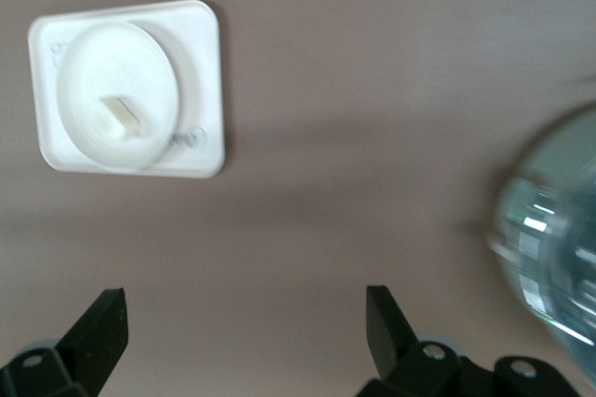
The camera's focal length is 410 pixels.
The bun sits 53.9 cm from the camera.
The tray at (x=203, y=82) is positioned to the gripper's left.
With respect to the fingers, the bun is located on the left.
The fingertips would draw even with the tray after a forward move of 36.5 cm.
